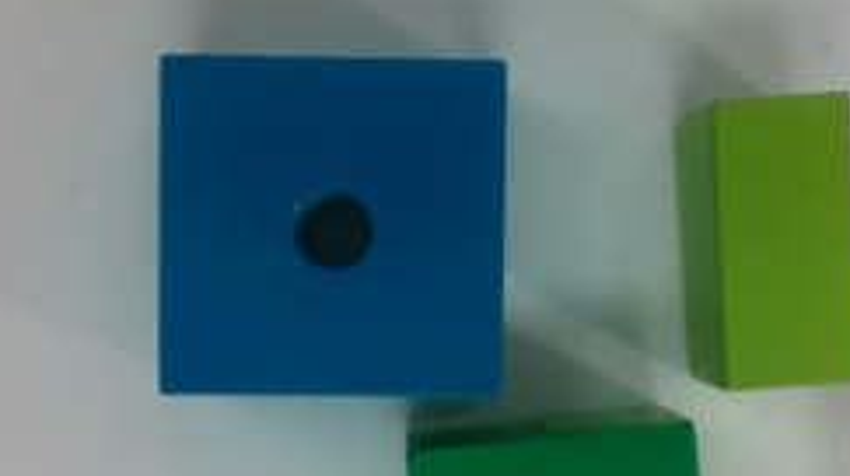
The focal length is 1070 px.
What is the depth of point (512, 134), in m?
0.246
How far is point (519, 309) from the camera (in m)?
0.248
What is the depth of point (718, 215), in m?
0.220
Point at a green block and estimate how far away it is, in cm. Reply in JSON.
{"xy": [767, 162], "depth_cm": 22.0}
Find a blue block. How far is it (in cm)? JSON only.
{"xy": [299, 159], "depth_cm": 21.7}
